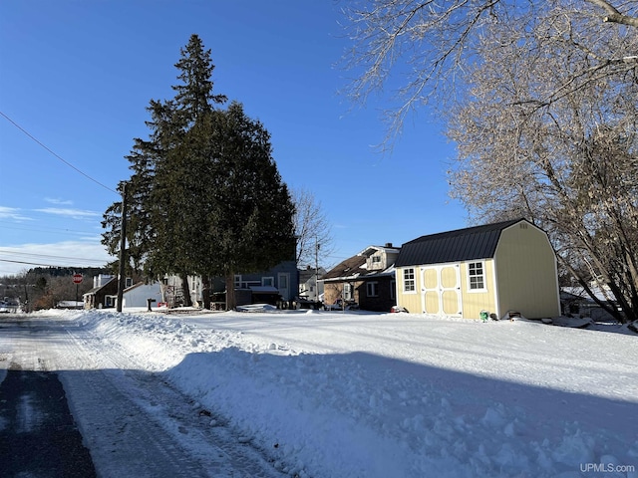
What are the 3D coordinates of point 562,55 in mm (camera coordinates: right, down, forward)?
(5134, -3874, 9289)

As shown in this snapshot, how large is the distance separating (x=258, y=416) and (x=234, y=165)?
66.6 ft

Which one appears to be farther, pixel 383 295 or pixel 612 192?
pixel 383 295

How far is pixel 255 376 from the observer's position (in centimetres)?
656

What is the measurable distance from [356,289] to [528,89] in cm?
2659

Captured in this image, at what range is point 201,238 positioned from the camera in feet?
76.5

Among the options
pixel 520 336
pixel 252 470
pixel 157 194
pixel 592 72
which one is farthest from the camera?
pixel 157 194

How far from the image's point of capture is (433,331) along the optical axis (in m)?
13.9

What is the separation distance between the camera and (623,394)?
6465 millimetres

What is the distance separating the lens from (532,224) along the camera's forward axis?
20.7 m

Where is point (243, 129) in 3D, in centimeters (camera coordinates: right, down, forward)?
(-430, -624, 2520)

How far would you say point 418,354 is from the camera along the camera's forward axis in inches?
368

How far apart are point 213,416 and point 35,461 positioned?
6.59 ft

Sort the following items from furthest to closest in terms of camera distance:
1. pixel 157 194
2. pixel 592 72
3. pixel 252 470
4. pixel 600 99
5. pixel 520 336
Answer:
1. pixel 157 194
2. pixel 520 336
3. pixel 600 99
4. pixel 592 72
5. pixel 252 470

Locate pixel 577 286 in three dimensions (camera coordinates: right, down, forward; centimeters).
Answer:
(1542, 282, 2630)

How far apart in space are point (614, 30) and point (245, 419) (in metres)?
10.6

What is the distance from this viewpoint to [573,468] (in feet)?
11.1

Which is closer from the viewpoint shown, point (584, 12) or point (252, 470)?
point (252, 470)

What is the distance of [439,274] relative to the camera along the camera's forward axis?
2147 centimetres

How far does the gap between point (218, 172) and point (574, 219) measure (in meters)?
17.3

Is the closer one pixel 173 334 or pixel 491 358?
pixel 491 358

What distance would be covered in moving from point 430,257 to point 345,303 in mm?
15315

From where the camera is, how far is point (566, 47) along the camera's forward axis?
8.88 meters
